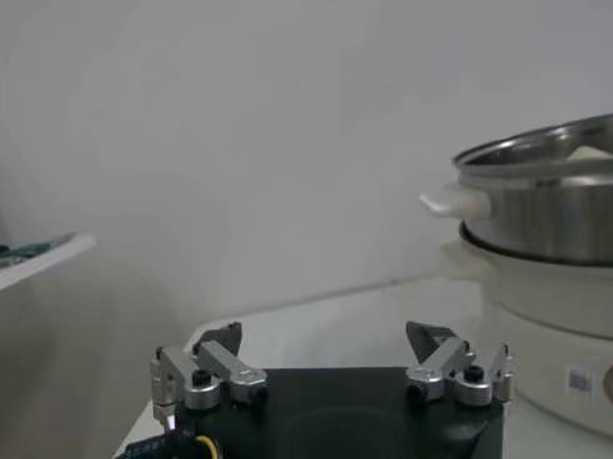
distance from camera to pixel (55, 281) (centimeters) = 74.9
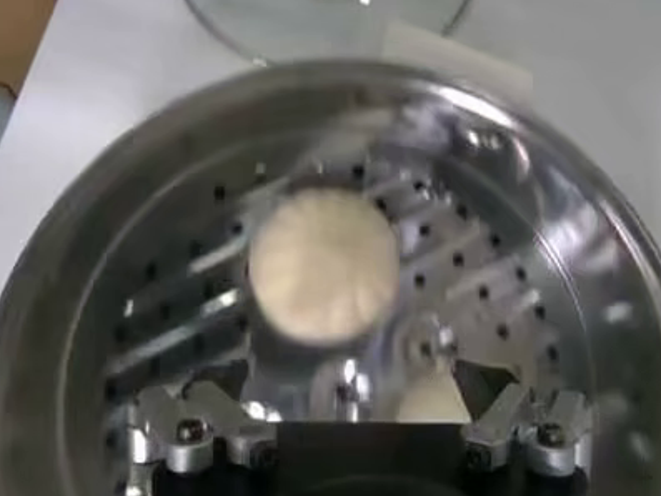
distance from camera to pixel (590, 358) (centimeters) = 29.1
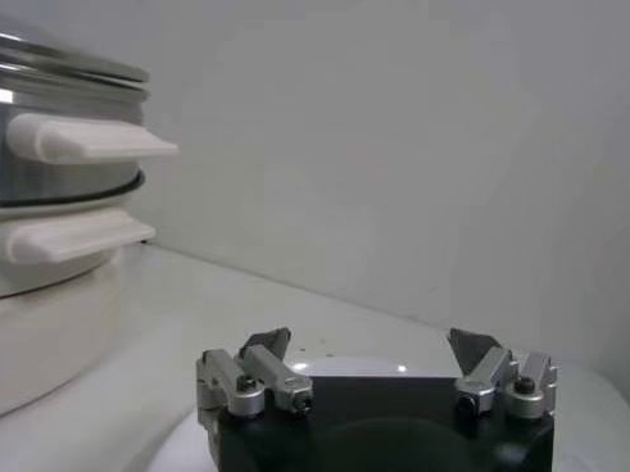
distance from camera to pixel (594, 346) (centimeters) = 48.3
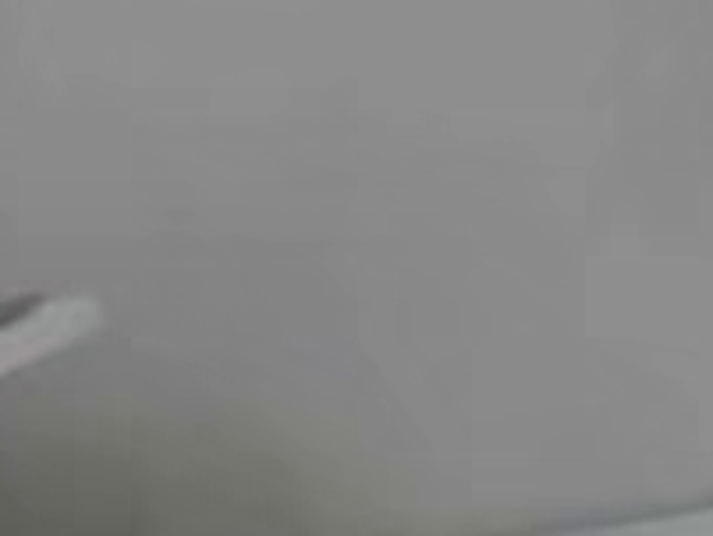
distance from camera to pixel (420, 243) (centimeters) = 70.2
